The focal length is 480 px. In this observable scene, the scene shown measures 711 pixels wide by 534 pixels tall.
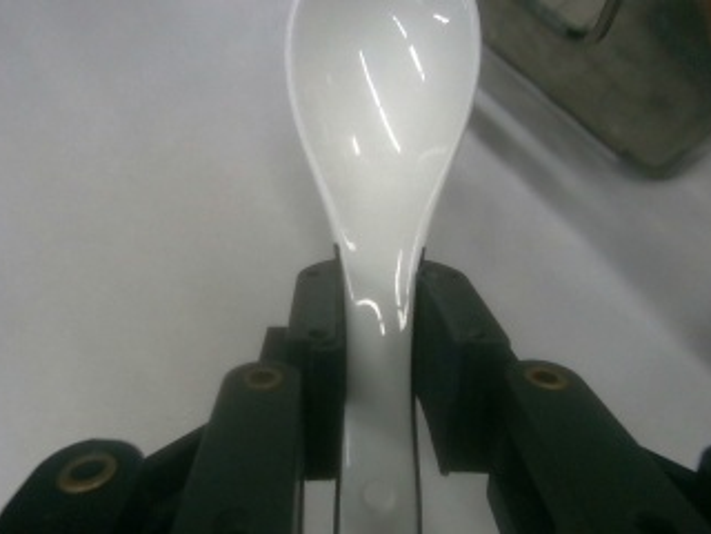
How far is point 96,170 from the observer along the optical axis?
179 millimetres

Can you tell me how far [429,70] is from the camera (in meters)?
0.090

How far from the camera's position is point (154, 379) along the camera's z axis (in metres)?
0.158

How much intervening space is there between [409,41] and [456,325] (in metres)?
0.054

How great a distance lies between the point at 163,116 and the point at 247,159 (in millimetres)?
41

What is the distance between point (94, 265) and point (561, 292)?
0.156m

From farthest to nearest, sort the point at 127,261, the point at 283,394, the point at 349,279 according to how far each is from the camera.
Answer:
the point at 127,261
the point at 349,279
the point at 283,394

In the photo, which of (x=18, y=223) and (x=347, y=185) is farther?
(x=18, y=223)

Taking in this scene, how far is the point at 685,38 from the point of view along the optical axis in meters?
0.091

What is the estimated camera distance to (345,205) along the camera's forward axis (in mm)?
91

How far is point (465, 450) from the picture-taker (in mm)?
70

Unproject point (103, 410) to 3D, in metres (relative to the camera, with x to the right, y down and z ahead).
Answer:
(-0.085, 0.048, 0.159)

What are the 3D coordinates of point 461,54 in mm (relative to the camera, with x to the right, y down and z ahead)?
(20, -40, 91)

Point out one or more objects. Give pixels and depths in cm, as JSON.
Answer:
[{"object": "white spoon", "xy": [383, 145], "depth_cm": 9.0}]

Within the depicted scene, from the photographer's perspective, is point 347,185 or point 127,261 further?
point 127,261

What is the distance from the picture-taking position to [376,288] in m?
0.088

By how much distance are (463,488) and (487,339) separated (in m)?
0.074

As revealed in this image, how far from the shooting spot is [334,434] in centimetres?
6.9
